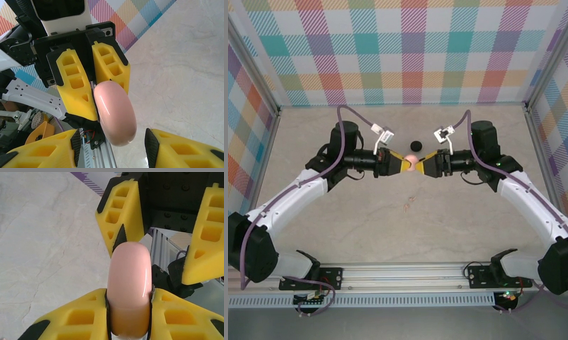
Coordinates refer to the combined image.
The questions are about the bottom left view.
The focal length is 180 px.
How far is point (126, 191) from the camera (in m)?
0.143
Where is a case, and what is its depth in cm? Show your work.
Location: (128, 282)
Endpoints: (107, 290), (151, 290)
Span in pixels = 151 - 107 = 44 px
Real span ~ 1.9 cm
Distance from the camera = focal length * real span / span in pixels = 180 * 1.9 / 44 = 7.8 cm
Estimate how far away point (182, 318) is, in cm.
6.8
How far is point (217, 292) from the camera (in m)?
0.784
